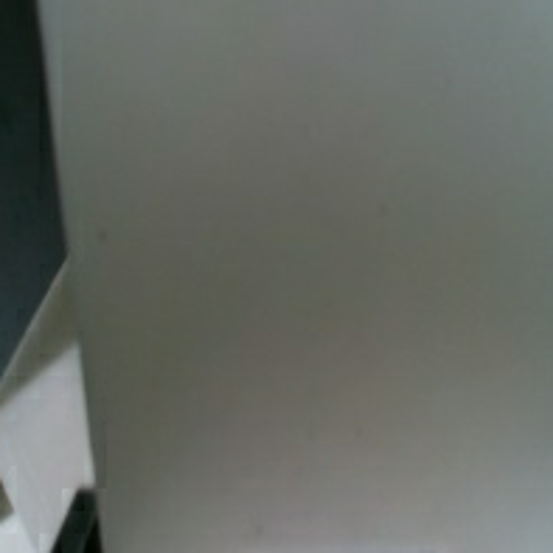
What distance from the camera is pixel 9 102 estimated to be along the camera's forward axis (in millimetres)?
206

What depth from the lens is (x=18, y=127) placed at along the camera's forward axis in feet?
0.683

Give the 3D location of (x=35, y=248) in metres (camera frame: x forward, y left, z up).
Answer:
(0.220, 0.117, 0.008)

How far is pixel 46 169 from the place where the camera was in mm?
213

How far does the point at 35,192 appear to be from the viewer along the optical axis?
0.215 metres

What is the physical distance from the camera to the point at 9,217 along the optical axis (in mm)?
216

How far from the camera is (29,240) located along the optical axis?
0.219 meters

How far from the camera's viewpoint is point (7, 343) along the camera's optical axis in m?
0.229

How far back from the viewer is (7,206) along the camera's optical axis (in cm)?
21.5

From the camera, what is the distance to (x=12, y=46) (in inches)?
7.92
